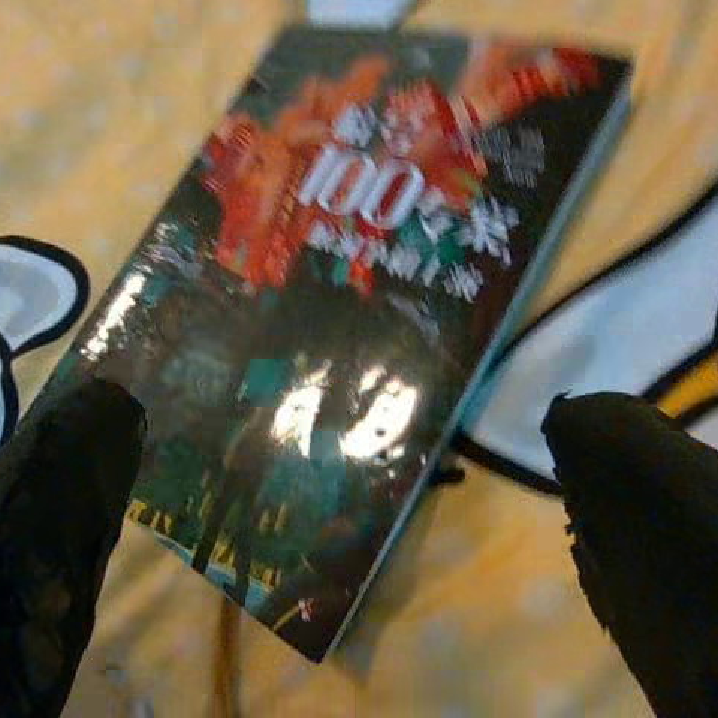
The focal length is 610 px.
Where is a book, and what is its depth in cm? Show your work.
Location: (313, 307)
Edge pixels: (172, 548), (462, 37)
Size in the image = sqrt((462 - 172)**2 + (548 - 37)**2) = 588 px
True size ~ 18.7 cm
Distance from the camera = focal length * true size / size in the image = 610 * 18.7 / 588 = 19.4 cm
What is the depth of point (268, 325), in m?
0.190
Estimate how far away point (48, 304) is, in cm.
22.7
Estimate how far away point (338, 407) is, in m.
0.172
